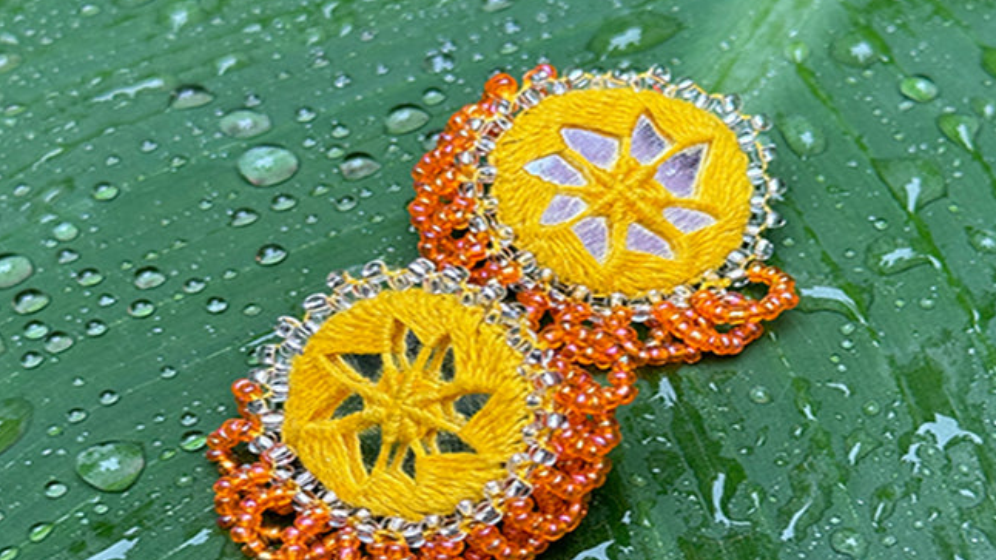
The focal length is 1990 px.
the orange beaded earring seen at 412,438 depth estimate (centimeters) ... 19.5
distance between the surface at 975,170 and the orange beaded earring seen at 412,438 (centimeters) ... 7.3
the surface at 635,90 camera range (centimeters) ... 22.0
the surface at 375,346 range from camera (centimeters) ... 19.9
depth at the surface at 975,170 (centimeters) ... 22.2
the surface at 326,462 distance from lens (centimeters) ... 19.7
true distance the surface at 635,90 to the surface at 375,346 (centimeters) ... 4.5
